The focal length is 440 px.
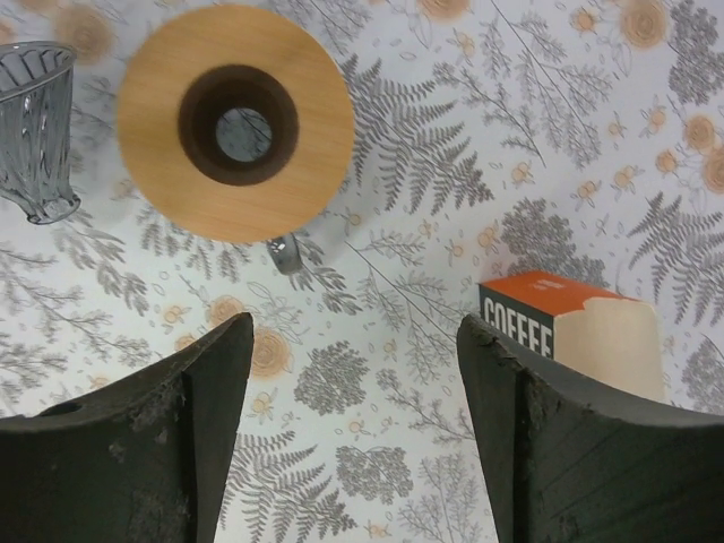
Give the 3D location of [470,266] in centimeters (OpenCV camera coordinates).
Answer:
(9.1, -0.5, 36.5)

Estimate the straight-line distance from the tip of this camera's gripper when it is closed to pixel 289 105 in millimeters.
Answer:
137

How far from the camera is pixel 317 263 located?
1.140ft

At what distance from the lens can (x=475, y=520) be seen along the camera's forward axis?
39.3 centimetres

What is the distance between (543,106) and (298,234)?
225 millimetres

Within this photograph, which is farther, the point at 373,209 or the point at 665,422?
the point at 373,209

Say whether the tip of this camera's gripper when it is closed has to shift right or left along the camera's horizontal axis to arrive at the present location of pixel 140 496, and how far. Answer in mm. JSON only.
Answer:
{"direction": "left", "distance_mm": 35}

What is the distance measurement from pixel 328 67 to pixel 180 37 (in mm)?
75

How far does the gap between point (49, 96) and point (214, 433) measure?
0.220 meters

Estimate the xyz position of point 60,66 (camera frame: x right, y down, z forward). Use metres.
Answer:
(-0.159, -0.110, 0.233)

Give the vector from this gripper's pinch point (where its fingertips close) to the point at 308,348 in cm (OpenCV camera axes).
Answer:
(-3.9, 4.3, 20.5)

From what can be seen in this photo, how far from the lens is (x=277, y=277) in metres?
0.345

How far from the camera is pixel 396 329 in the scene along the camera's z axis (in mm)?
363

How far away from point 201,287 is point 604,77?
0.368 meters

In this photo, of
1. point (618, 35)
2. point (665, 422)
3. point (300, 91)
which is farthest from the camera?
point (618, 35)

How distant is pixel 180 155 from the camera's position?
22.4cm

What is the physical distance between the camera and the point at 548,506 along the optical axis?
8.2cm

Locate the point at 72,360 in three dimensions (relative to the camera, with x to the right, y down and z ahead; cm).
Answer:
(-21.6, 6.6, 33.0)

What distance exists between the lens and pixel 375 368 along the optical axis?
36.4 centimetres

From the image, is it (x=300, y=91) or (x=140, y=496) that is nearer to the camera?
(x=140, y=496)

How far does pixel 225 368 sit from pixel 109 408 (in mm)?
45

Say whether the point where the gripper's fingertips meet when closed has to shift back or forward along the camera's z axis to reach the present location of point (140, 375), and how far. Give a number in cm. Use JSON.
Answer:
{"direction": "back", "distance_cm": 5.3}

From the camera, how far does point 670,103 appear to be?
14.73 inches

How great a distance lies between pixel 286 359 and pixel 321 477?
0.107 meters

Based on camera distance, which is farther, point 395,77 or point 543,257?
point 543,257

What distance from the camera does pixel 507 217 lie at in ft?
1.198

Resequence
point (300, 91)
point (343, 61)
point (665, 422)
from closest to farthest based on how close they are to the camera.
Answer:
point (665, 422) < point (300, 91) < point (343, 61)
